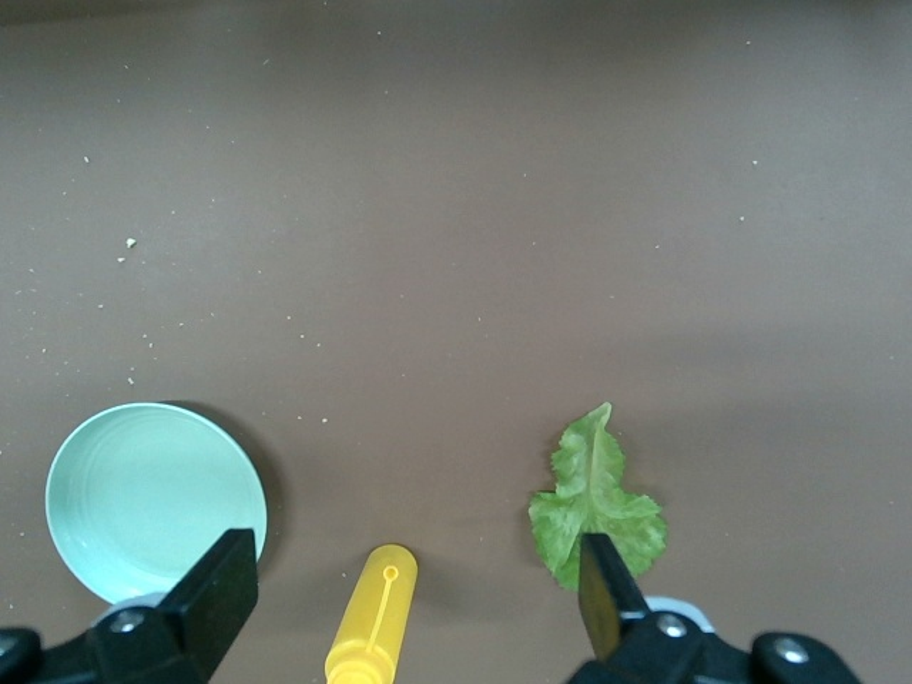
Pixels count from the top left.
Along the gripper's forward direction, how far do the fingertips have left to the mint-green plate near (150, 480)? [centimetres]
32.5 cm
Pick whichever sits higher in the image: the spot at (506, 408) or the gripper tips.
the spot at (506, 408)
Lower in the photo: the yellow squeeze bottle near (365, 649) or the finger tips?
the yellow squeeze bottle near (365, 649)
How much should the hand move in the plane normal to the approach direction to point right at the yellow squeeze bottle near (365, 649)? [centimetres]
left: 5.0 cm, down: 16.6 cm
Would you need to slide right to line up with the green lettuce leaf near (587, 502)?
yes
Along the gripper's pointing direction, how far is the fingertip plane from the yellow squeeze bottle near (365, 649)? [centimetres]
18.4 cm
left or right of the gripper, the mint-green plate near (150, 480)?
left
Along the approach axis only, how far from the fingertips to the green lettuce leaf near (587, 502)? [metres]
0.302 m
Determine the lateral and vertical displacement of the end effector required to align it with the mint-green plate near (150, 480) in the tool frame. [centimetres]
left: 26.7 cm, down: 10.2 cm
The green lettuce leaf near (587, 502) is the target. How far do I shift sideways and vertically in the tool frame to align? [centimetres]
right: 12.5 cm, down: 11.3 cm
